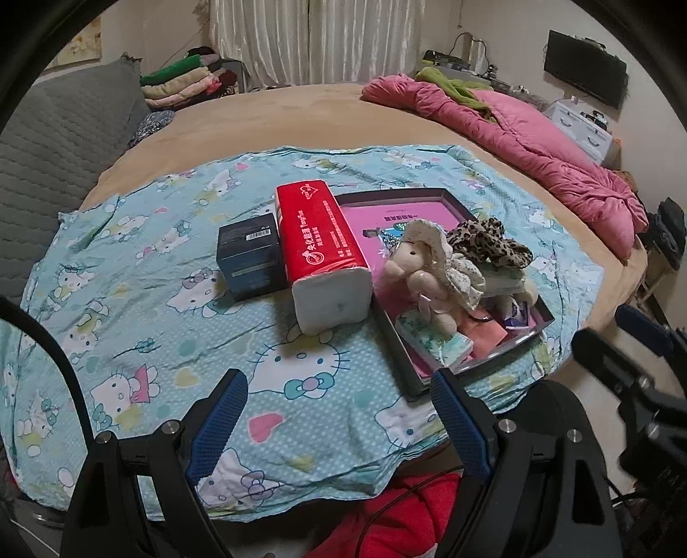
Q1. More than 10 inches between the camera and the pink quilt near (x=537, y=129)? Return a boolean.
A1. true

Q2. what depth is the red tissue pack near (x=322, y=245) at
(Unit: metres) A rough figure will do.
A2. Close to 0.25 metres.

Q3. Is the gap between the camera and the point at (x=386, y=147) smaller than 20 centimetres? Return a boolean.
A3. false

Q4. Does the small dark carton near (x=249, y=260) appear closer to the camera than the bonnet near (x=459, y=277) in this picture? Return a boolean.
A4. false

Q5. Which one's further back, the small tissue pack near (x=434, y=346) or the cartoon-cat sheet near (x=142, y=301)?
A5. The cartoon-cat sheet is further away.

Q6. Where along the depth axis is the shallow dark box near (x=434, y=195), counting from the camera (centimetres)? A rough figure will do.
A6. The camera is 44 centimetres from the shallow dark box near (x=434, y=195).

